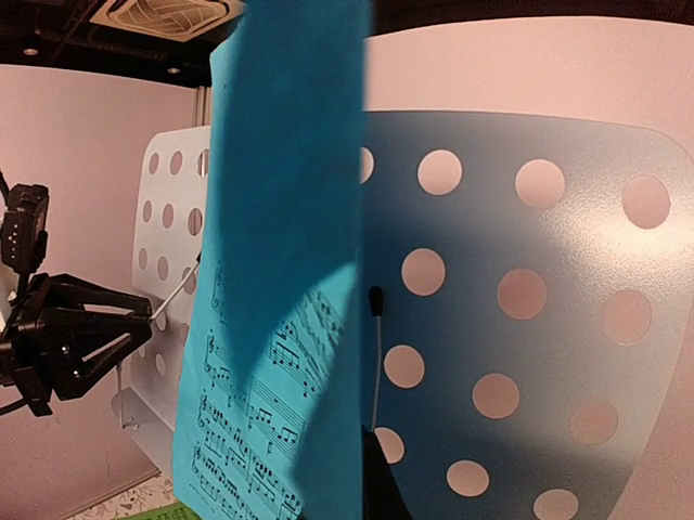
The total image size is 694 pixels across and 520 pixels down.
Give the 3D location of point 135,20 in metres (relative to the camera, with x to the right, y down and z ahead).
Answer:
(-1.566, -1.743, 2.004)

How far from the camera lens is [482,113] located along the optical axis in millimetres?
142

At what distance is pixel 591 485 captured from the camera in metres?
0.107

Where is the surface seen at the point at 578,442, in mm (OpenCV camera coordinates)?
(90, 72, 113)

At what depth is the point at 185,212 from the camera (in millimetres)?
255

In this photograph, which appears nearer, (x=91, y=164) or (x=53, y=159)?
(x=53, y=159)

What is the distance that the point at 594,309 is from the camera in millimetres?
114

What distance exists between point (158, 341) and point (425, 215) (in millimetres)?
247

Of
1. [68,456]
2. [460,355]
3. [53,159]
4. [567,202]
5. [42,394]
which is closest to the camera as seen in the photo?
[567,202]

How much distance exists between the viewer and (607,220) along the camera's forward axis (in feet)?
0.372

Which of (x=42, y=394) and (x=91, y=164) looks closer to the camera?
(x=42, y=394)

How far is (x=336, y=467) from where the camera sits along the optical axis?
73 mm

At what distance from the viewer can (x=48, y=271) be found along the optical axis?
22.11 inches

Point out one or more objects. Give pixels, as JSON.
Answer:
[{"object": "blue sheet", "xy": [287, 271]}]

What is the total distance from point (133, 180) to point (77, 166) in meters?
0.140

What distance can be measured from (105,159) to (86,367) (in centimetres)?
61.1

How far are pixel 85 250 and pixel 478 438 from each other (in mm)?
781

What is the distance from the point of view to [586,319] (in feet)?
0.380
